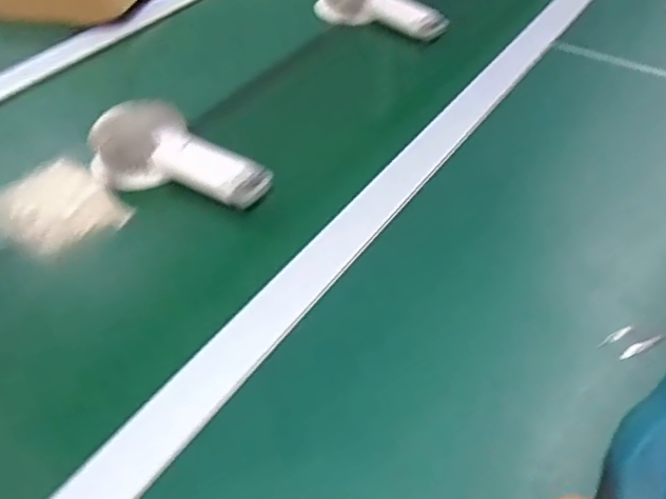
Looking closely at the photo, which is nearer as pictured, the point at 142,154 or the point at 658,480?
the point at 658,480

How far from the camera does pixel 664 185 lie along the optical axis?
2.508ft

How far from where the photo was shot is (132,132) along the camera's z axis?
0.62 metres

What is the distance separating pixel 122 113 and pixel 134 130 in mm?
18

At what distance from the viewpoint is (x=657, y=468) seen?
0.543ft

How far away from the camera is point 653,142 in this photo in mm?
761

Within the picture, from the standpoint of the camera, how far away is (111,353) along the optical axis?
0.52 meters

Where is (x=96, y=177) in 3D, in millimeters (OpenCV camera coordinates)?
(-219, -67, 636)

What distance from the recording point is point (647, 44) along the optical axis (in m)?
0.82

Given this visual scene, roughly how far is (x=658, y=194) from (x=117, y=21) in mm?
693

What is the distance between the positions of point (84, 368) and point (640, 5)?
32.17 inches

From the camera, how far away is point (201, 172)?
1.926ft

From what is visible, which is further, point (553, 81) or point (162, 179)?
point (553, 81)

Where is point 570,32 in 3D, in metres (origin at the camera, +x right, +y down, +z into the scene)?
(0.307, -0.282, 0.848)

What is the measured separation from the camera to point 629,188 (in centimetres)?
78.7

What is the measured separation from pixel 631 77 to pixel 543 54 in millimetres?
104

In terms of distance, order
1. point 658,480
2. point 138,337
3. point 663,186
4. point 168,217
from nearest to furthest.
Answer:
point 658,480, point 138,337, point 168,217, point 663,186

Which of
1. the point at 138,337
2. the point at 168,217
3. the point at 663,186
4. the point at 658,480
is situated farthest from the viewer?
the point at 663,186

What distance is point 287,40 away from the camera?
1.12 m

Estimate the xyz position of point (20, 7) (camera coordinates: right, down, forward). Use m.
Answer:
(-0.377, -0.293, 0.835)

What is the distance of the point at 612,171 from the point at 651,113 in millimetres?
80

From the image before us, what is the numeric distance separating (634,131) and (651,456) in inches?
27.10
